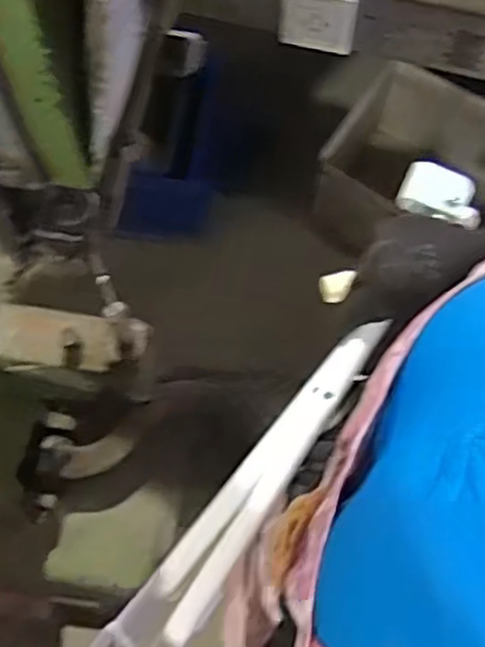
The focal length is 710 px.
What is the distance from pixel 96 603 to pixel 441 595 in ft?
4.093

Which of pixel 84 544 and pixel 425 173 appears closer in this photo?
pixel 425 173

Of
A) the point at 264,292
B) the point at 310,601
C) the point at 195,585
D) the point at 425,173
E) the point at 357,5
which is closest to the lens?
the point at 310,601

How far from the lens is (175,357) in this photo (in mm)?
1850

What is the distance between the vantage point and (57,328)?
591 millimetres

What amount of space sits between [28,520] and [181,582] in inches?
38.34

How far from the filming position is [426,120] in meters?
1.635

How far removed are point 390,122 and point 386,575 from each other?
1575 millimetres

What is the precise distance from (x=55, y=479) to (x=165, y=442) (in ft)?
0.667

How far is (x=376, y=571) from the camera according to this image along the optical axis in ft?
0.837

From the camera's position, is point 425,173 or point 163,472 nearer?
point 425,173

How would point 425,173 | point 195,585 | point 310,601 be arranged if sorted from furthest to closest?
point 425,173, point 195,585, point 310,601

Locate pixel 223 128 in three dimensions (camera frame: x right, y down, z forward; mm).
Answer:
(-51, -525, 1879)

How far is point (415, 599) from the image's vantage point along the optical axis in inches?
9.28

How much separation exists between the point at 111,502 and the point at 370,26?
96.4 cm

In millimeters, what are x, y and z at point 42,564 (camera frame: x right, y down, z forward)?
(-365, 438, 1366)

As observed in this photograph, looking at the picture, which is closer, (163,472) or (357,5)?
(357,5)

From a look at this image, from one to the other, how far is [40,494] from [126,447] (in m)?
0.164

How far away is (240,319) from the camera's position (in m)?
1.826

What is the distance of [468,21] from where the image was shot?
0.804 m

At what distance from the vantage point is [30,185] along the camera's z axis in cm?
26.7

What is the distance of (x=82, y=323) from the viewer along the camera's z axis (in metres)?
0.596

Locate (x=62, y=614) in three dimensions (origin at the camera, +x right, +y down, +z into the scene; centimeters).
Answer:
(-32.4, 52.1, 135.3)
